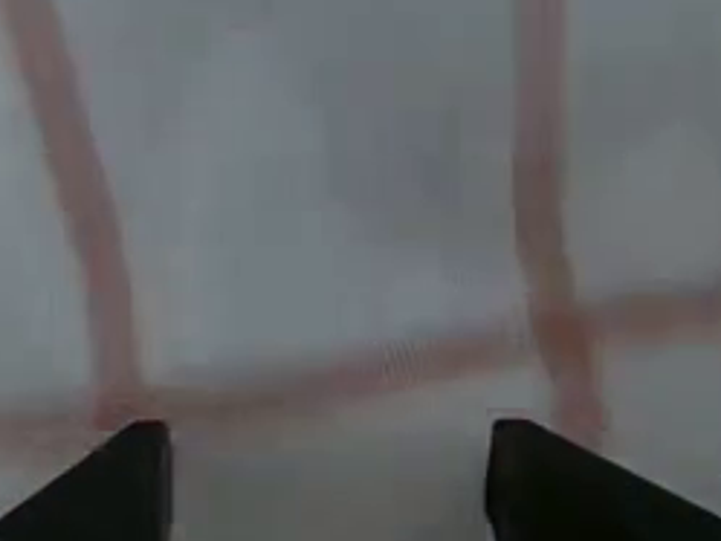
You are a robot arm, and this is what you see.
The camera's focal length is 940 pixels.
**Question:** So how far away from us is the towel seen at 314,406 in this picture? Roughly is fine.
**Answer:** In this image, the depth of the towel seen at 314,406 is roughly 0.12 m.

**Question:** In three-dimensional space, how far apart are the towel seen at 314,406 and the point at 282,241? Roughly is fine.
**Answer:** The vector from the towel seen at 314,406 to the point at 282,241 has a length of 0.02 m.

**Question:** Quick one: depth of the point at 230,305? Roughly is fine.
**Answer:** Along the camera's viewing axis, the point at 230,305 is 0.12 m out.

